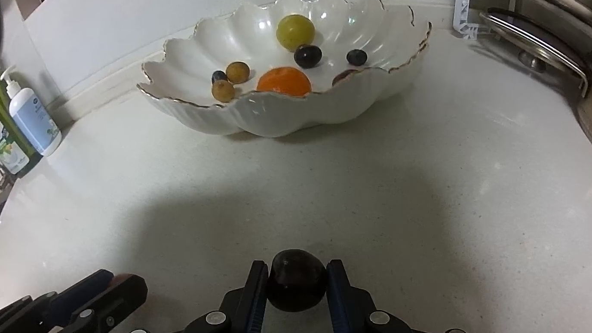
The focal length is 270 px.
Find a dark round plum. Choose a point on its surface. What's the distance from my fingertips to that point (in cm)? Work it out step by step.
Where the fingertips would meet: pixel (298, 269), depth ≈ 12.9 cm
Dark round plum: pixel (296, 285), depth ≈ 10.7 cm
Ahead = object depth - fingertip depth = 10.7 - 12.9 = -2.2 cm
Right of the fingertips ≈ -0.1 cm
Down from the fingertips ≈ 0.1 cm
Distance = sqrt(ahead^2 + right^2 + down^2) = sqrt((-2.2)^2 + (-0.1)^2 + 0.1^2) = 2.2 cm
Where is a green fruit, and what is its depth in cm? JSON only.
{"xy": [296, 29], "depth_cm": 26.9}
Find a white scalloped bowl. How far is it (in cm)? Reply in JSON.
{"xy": [293, 116], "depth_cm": 15.8}
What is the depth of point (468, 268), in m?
0.127
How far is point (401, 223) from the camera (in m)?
0.153
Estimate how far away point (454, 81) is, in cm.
24.0
